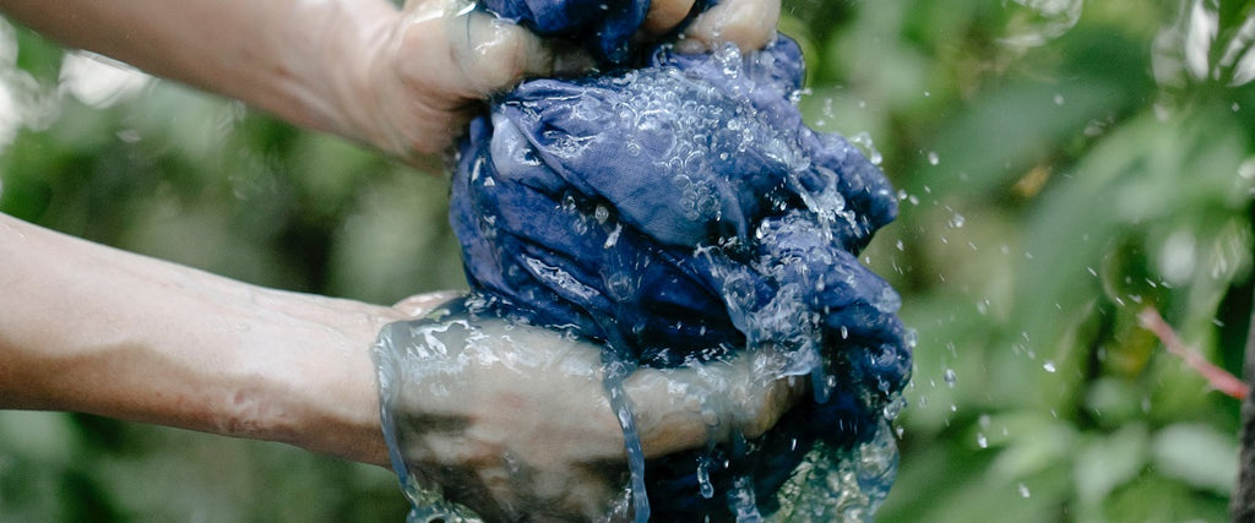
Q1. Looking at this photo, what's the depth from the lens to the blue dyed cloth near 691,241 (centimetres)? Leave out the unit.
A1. 71.6

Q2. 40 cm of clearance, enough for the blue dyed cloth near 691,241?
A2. yes

